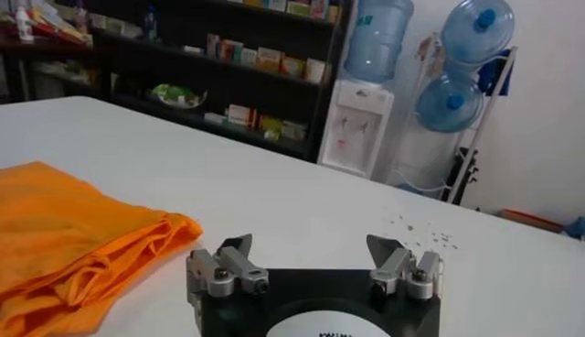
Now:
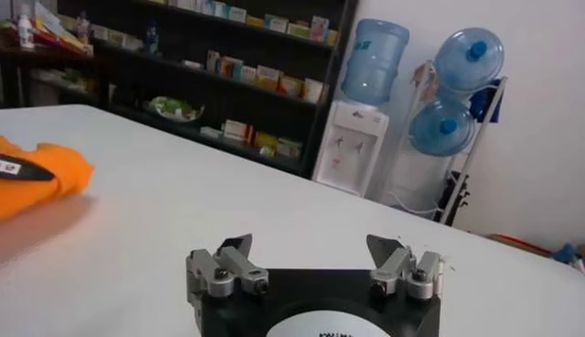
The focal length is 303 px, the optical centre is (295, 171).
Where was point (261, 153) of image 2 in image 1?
[266, 137]
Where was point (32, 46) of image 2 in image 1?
[31, 38]
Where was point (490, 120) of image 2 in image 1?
[499, 93]
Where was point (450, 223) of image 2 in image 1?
[458, 200]
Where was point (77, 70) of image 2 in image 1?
[79, 61]
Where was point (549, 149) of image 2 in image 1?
[563, 121]
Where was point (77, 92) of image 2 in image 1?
[80, 83]
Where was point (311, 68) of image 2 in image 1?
[312, 47]
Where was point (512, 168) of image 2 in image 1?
[523, 141]
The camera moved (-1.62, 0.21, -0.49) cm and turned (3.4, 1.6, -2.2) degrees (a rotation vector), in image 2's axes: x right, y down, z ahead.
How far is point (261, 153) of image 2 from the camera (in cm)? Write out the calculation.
Match in image 1: (266, 137)
Lens distortion: small
Without the rotation = (266, 137) rotated by (-3.4, -1.6, 2.2) degrees = (259, 154)
Shift in x = 259 - 261 = -2 px, too small to triangulate
Depth ≈ 179.0 cm
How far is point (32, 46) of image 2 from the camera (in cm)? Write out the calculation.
Match in image 1: (31, 38)
Lens distortion: small
Without the rotation = (31, 38) rotated by (-3.4, -1.6, 2.2) degrees = (28, 46)
Shift in x = 28 - 32 = -4 px, too small to triangulate
Depth ≈ 150.1 cm
